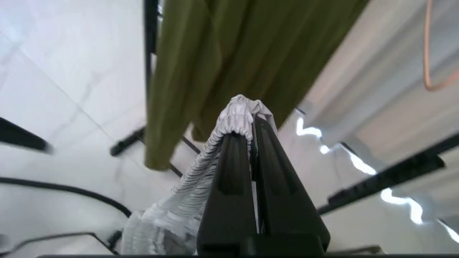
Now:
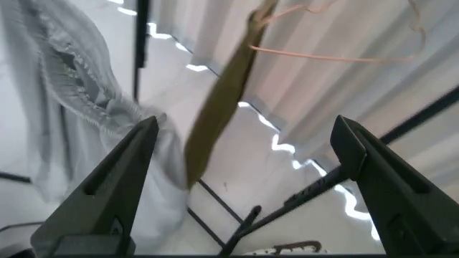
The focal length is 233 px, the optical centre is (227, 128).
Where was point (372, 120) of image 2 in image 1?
[416, 97]
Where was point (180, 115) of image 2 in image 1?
hidden
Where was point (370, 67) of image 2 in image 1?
[418, 35]
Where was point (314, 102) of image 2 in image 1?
[346, 81]
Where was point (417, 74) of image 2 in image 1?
out of view
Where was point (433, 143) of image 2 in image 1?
out of view
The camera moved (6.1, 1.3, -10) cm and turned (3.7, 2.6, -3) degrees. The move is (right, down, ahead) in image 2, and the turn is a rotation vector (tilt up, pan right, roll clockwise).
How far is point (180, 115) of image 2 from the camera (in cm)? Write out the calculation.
Same point in image 1: hidden, so can't triangulate
Estimated depth ≈ 135.9 cm
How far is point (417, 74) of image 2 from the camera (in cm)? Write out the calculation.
Same point in image 1: out of view, so can't triangulate
Estimated depth ≈ 90.6 cm
